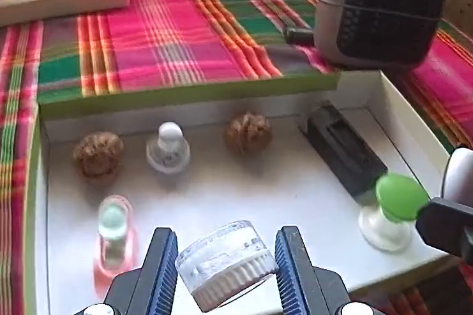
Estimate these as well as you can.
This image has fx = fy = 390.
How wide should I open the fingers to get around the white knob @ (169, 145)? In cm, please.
2.4cm
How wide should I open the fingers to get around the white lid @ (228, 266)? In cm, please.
2.6cm
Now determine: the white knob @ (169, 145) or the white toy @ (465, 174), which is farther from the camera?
The white knob
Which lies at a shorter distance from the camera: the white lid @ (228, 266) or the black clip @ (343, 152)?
The white lid
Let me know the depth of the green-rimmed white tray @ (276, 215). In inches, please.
8.5in
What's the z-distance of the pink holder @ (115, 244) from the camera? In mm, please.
169mm
